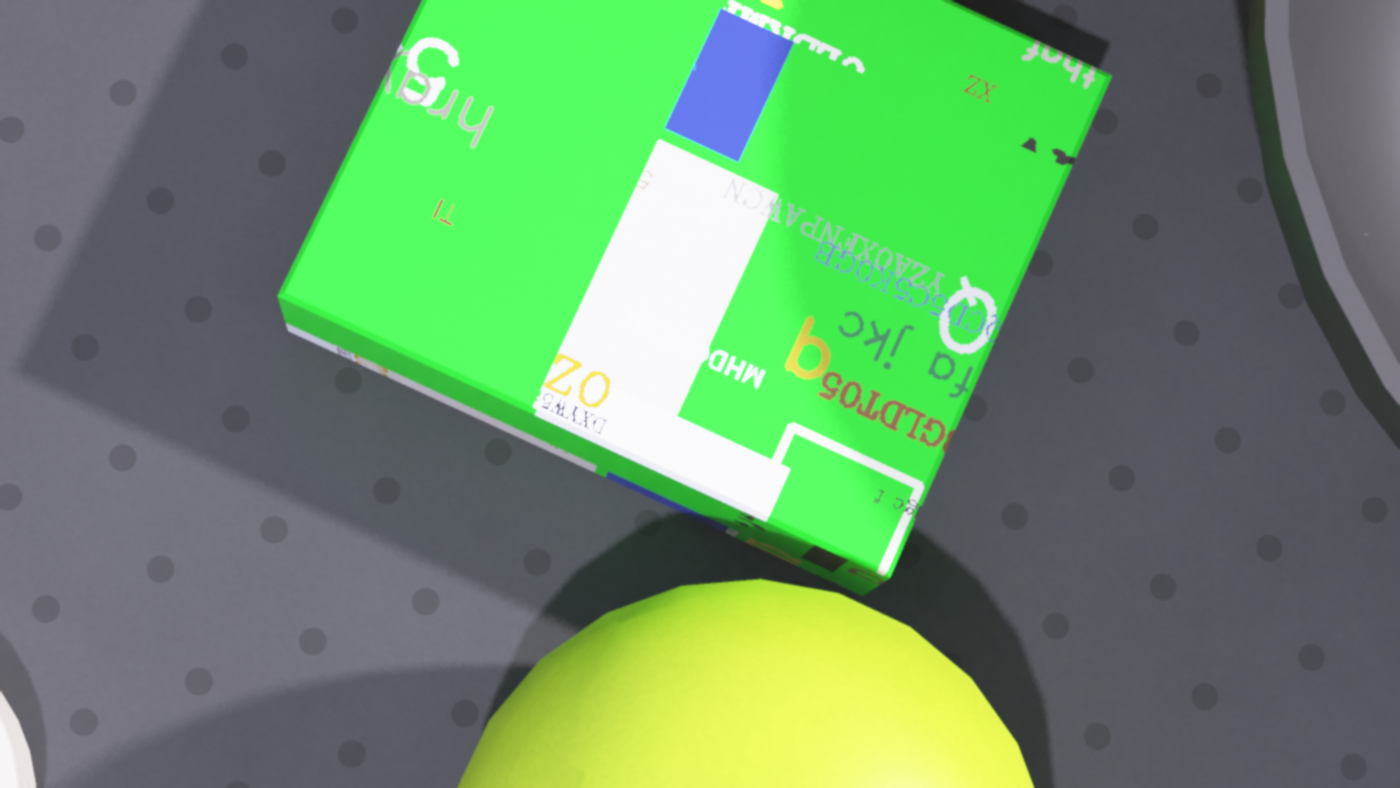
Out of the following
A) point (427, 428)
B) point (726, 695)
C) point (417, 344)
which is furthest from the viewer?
point (427, 428)

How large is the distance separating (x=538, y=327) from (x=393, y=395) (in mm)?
36

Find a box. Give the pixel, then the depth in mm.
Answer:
[703,243], 427 mm

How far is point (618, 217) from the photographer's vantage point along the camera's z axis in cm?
42.6

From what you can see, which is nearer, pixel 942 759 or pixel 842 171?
pixel 942 759

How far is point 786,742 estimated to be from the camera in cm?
37.5

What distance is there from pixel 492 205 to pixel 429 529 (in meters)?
0.052

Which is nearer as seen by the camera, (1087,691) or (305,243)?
(305,243)

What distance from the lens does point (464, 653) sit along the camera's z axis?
44.5 centimetres

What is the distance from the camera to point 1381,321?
437 mm

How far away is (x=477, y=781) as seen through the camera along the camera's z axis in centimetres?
39.3

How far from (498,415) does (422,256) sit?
2.8 cm

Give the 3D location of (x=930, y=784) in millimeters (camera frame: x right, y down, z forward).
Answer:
(28, 48, 379)

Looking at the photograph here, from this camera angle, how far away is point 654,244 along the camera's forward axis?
1.398ft

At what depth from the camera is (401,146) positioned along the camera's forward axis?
16.75 inches

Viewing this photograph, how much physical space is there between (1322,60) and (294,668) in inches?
6.72

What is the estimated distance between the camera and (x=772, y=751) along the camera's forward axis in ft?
1.229

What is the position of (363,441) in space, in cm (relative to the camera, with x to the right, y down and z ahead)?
(-4.9, 0.7, 44.8)
